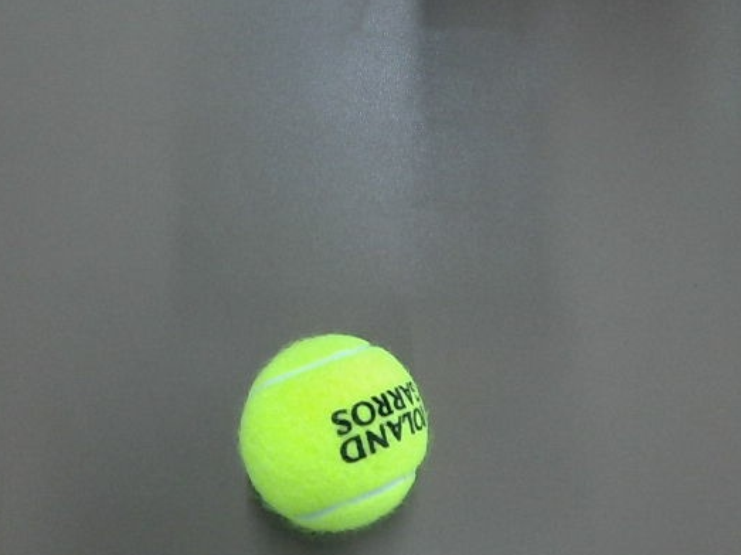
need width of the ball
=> roughly 6.5 centimetres
